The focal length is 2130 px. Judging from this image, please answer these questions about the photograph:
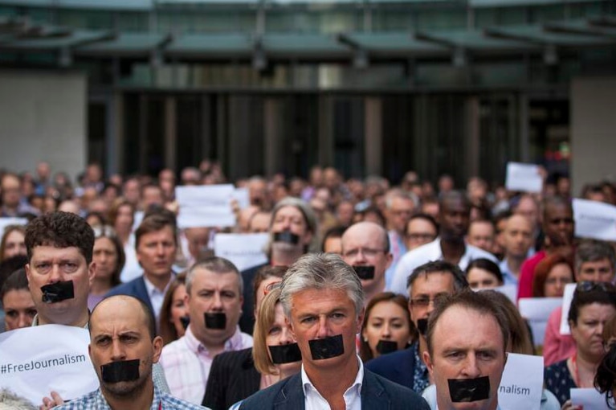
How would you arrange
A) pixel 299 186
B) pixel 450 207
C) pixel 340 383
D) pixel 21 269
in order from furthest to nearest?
pixel 299 186 → pixel 450 207 → pixel 21 269 → pixel 340 383

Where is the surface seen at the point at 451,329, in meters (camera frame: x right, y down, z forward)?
(0.60, 0.52, 8.94)

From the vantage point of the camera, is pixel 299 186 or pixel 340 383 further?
pixel 299 186

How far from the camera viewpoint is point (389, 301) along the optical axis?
42.8 feet

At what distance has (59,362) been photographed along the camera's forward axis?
33.4 ft

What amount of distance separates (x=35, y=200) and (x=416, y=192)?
29.6 feet

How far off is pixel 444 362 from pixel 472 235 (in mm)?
11070

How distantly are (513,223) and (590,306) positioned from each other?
7.03m

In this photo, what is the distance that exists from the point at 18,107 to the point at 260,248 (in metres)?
31.3

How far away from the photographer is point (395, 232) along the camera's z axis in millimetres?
22516

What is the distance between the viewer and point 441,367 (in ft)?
29.0

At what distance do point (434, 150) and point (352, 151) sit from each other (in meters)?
2.03

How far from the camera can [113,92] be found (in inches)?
2035

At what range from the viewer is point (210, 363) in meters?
13.0

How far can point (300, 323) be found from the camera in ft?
28.0

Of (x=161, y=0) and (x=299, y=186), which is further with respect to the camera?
(x=161, y=0)

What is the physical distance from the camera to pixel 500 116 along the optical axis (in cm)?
5212

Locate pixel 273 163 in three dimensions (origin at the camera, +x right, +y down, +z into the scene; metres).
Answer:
(-0.85, -1.02, 52.61)

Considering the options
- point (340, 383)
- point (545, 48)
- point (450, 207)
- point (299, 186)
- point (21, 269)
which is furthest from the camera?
point (545, 48)

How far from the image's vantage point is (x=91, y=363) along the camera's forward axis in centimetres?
999

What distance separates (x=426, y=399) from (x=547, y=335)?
491cm

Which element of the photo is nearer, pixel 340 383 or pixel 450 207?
pixel 340 383

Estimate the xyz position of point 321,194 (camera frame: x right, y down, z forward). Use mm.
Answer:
(189, -139, 29505)
